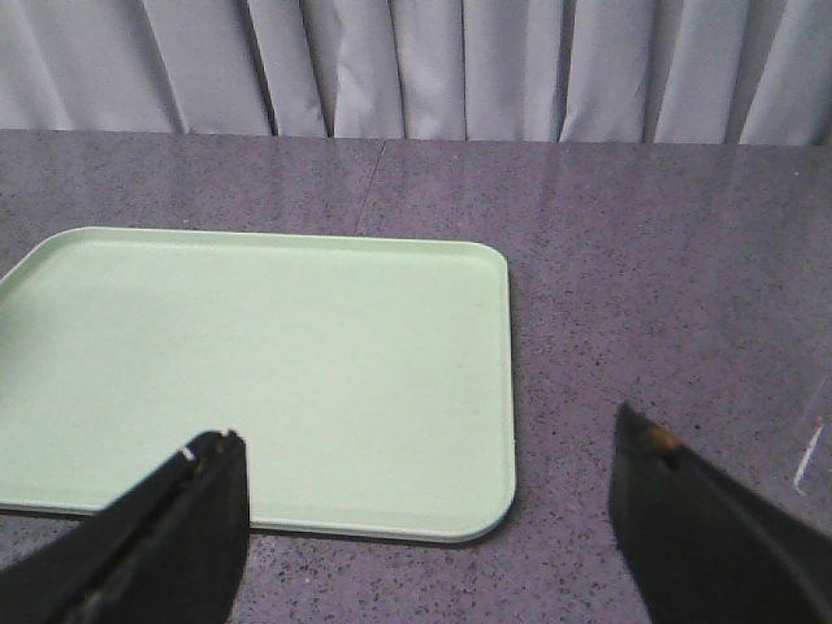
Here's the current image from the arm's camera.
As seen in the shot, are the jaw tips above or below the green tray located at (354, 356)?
below
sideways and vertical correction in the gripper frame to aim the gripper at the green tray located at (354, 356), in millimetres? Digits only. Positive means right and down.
(-42, 111)
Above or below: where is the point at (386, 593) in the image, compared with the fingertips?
below
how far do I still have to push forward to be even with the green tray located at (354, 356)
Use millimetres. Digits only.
277
